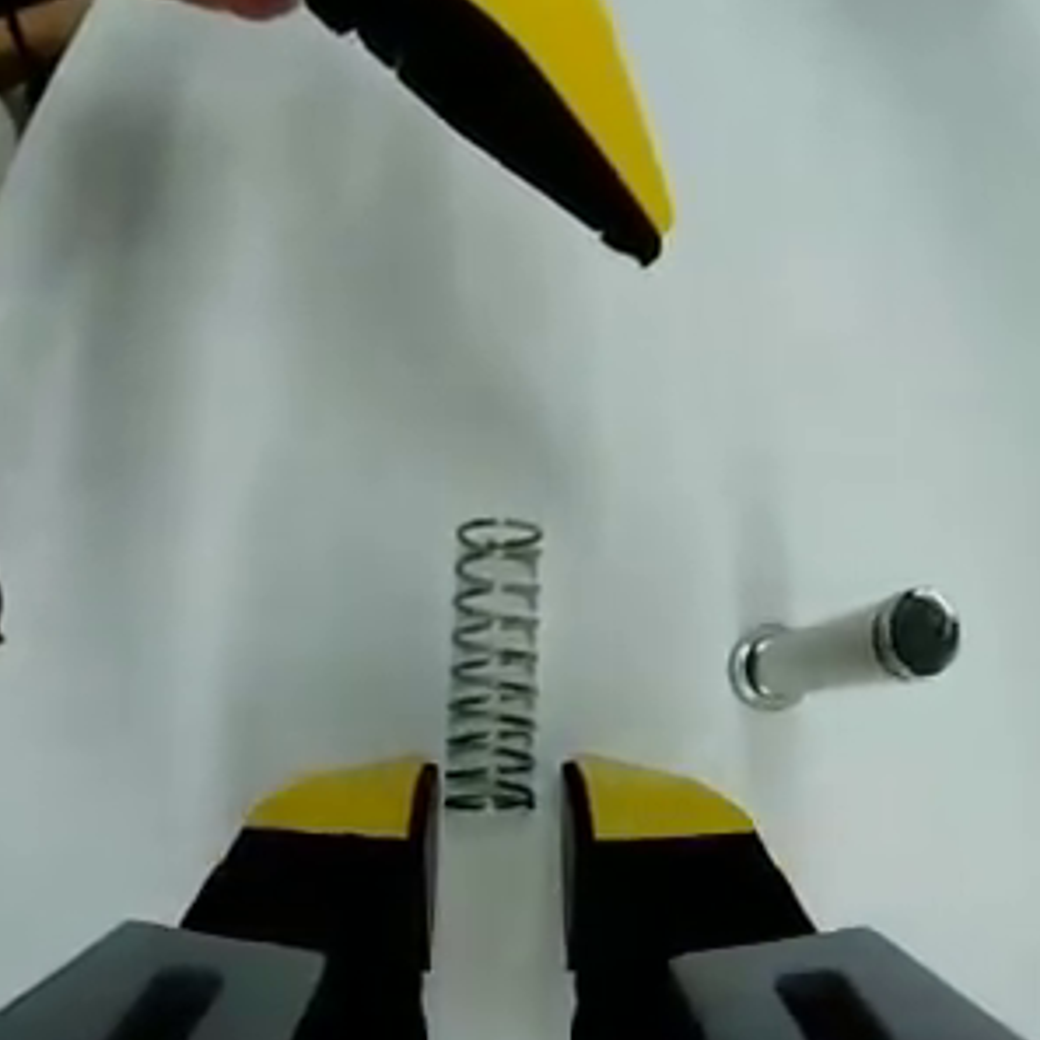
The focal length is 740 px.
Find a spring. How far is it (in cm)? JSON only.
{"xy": [488, 649], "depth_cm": 13.4}
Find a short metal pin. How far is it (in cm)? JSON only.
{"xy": [842, 649], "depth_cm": 8.6}
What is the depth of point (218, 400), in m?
0.156
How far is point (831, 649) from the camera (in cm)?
9.0
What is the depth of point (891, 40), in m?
0.199
